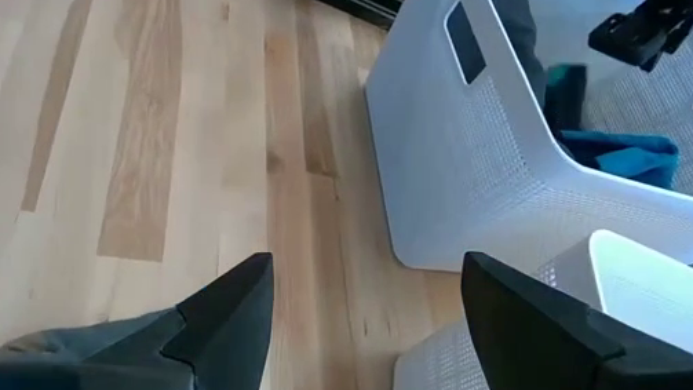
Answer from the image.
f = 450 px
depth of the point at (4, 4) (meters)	0.366
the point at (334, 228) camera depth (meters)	0.442
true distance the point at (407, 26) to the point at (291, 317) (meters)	0.316
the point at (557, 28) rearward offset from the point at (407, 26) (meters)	0.088
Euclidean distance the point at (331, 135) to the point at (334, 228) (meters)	0.117
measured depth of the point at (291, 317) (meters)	0.371
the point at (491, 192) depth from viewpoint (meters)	0.338
